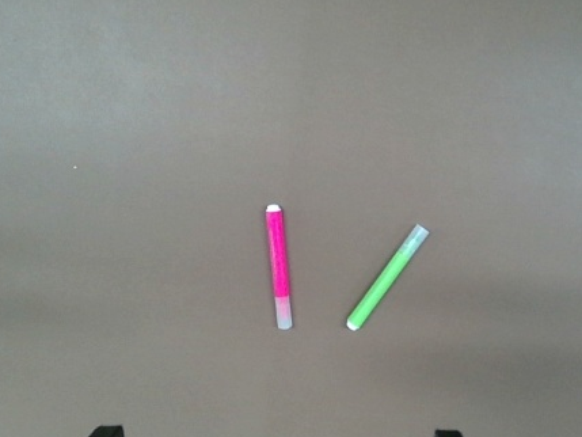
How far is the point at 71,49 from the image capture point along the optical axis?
0.55 metres

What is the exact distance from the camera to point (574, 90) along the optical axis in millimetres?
523

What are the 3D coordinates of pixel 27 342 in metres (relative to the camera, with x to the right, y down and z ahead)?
(-0.293, 0.139, 0.590)

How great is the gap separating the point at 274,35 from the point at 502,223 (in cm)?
30.3

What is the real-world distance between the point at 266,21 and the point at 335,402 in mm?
411

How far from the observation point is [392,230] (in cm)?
55.1

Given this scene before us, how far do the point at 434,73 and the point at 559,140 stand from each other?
14.6cm

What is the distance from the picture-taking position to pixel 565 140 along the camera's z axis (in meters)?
0.53

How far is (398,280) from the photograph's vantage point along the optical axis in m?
0.56

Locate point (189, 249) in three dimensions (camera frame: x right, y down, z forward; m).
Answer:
(-0.108, 0.033, 0.567)

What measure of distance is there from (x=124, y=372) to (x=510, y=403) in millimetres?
436

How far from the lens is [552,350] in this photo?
55.5 cm

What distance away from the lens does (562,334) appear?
552mm

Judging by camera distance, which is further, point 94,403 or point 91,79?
point 94,403

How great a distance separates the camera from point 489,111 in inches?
20.89

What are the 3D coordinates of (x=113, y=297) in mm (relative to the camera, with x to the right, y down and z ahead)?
(-193, 87, 578)

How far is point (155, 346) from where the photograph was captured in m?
0.58

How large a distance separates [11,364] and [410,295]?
0.45 meters

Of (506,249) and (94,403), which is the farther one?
(94,403)

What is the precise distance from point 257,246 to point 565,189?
1.079 ft
